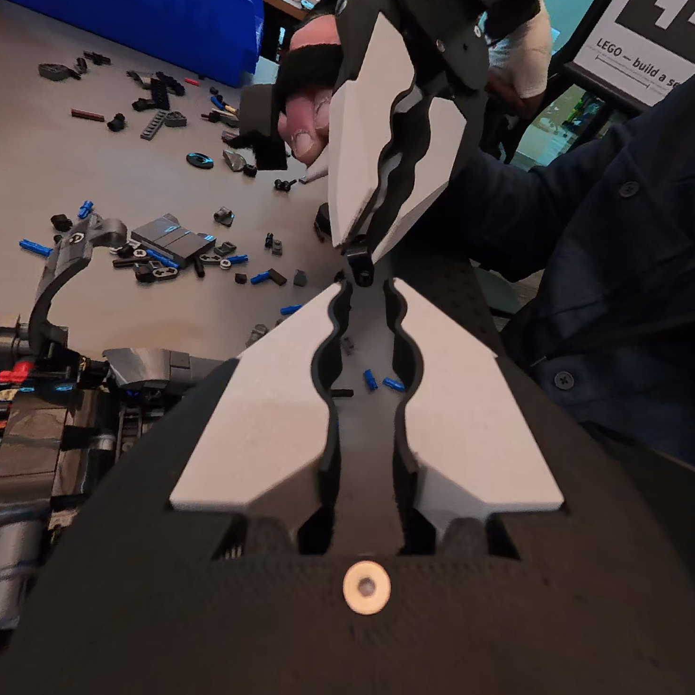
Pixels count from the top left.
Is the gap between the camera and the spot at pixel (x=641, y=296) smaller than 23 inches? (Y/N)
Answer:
Y
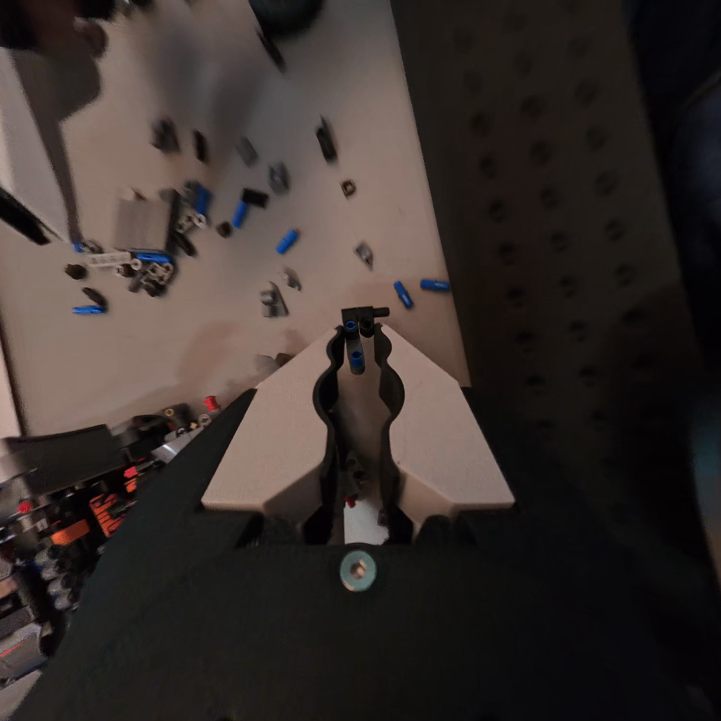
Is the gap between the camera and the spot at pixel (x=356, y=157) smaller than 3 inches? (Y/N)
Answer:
N
